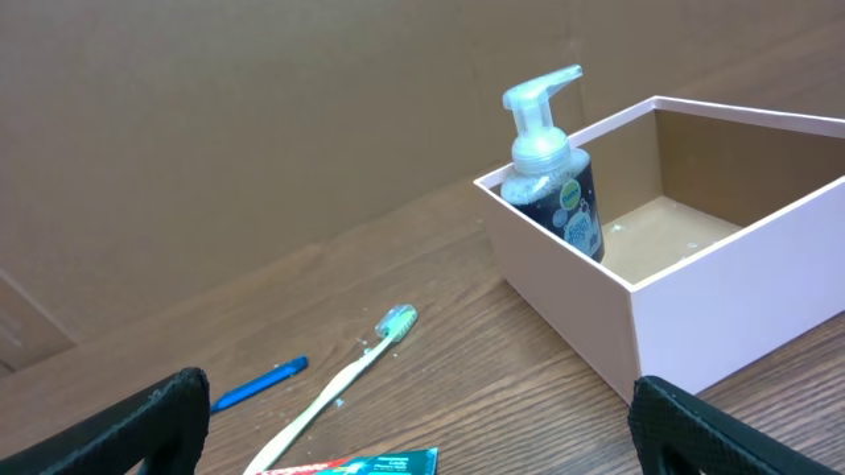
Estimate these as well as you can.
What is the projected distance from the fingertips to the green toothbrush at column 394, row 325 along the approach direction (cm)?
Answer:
about 24 cm
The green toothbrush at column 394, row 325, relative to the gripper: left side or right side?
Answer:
left
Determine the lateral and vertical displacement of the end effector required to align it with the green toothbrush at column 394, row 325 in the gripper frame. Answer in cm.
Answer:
3 cm left and 17 cm down
